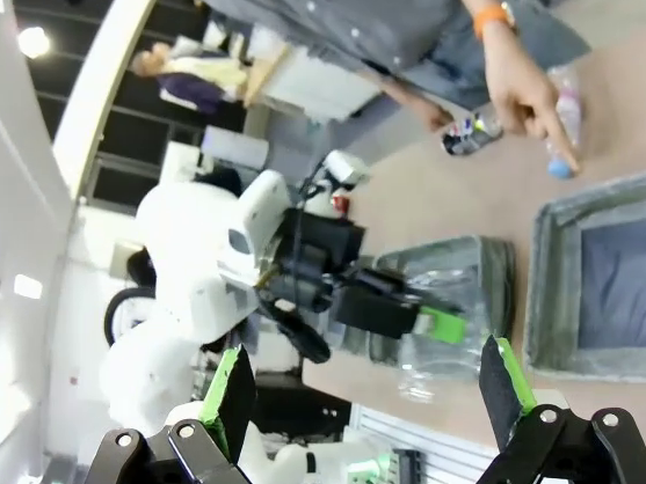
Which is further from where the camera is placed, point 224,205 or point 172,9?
point 172,9

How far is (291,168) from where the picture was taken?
14.909 ft

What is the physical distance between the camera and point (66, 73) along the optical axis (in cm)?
500.3

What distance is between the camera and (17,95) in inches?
92.32

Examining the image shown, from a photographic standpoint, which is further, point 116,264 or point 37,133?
point 116,264

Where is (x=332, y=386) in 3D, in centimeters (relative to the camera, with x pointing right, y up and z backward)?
(2.3, -36.6, -104.4)

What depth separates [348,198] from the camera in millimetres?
1177

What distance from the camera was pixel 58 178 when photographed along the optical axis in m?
4.125

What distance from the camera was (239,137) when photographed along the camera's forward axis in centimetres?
513.2

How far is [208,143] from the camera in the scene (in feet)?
16.474

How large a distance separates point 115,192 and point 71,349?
7.679 ft

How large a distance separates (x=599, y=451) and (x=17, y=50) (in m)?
3.154

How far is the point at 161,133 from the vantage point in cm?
607.9

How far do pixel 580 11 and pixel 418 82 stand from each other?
3.826 ft

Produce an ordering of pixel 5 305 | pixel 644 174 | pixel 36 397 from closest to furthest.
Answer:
pixel 644 174 → pixel 5 305 → pixel 36 397

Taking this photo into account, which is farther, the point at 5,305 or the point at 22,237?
the point at 22,237

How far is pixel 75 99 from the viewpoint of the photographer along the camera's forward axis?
5171mm

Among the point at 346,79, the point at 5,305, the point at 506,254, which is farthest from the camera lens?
the point at 5,305

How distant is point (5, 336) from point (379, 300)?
12.889 ft

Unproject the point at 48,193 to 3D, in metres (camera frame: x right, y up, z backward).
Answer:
(-2.900, 0.504, -3.848)

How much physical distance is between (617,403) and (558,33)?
0.734 m

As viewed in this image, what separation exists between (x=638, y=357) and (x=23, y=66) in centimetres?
336.7

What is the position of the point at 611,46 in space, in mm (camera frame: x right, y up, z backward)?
(427, 290, -482)
